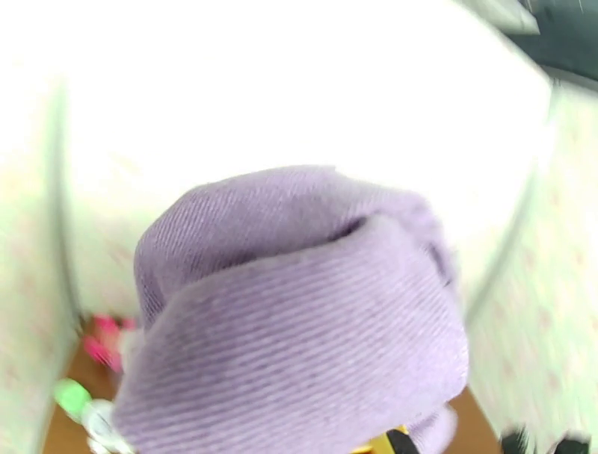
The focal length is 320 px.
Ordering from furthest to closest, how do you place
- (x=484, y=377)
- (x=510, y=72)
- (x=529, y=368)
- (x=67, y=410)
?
(x=484, y=377) > (x=529, y=368) > (x=510, y=72) > (x=67, y=410)

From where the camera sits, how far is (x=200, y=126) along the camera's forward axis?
1.766 feet

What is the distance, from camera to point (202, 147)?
0.557 m

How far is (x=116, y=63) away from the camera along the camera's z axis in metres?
0.445

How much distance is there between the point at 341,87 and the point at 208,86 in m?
0.248

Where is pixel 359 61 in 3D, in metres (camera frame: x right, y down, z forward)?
(0.140, -0.333, 0.521)

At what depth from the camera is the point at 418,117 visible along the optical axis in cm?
59.3

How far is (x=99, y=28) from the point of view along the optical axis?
39.9cm

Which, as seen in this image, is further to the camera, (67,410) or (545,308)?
(545,308)

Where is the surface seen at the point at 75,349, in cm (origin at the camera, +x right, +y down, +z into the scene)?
(-49.2, 26.5, 56.8)

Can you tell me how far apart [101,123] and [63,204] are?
19.6 centimetres

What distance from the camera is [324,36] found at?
488mm

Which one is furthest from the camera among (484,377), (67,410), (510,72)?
(484,377)

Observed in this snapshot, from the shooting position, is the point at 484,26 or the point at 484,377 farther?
the point at 484,377

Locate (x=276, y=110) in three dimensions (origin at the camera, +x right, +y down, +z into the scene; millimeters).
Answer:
(-18, -231, 548)

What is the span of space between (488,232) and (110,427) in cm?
104.7

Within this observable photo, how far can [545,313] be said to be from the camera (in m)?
0.618

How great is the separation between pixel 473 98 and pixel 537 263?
507mm

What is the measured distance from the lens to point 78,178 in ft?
1.744

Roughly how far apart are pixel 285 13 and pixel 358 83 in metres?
0.196

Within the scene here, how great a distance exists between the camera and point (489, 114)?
60.6 centimetres

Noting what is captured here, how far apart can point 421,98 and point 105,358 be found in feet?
2.858

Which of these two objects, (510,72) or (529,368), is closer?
(510,72)
